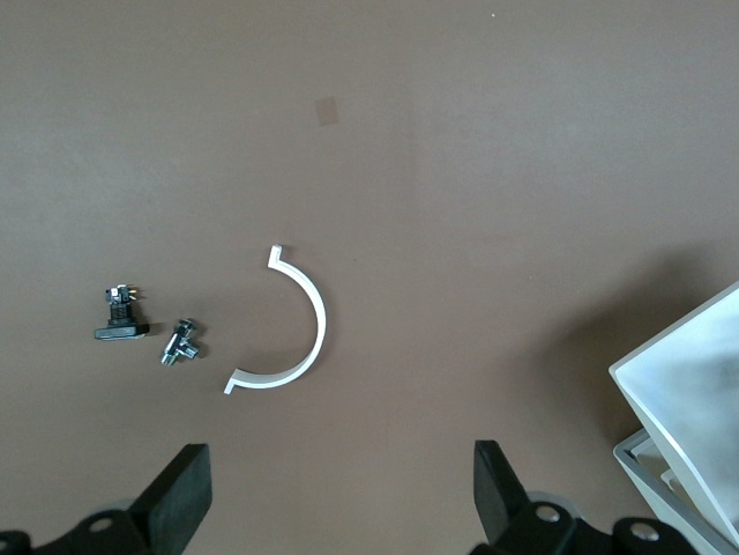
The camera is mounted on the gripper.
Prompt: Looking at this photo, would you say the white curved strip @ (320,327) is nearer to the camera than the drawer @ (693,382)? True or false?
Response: false

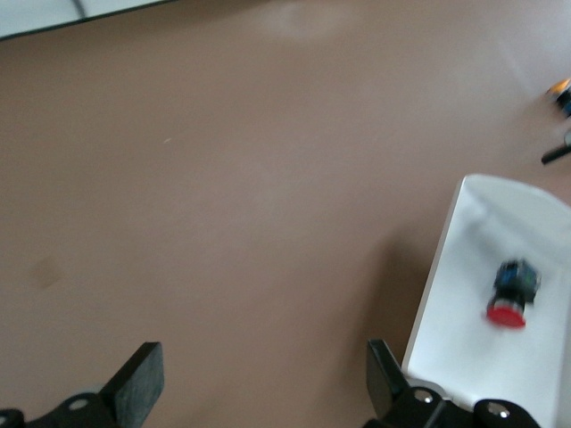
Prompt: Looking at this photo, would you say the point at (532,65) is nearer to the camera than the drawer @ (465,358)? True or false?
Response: false

